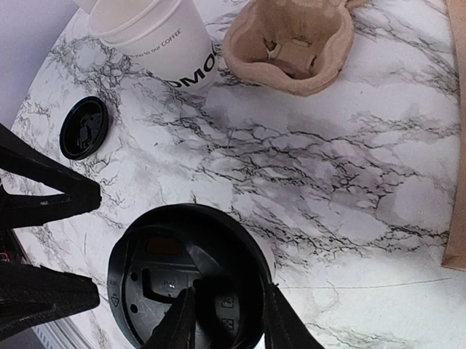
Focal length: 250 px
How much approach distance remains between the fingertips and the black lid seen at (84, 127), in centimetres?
24.2 cm.
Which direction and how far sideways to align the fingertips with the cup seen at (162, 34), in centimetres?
4.9 cm to the left.
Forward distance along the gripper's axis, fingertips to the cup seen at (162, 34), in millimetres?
136 mm.
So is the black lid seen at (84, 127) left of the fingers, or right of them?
Left.
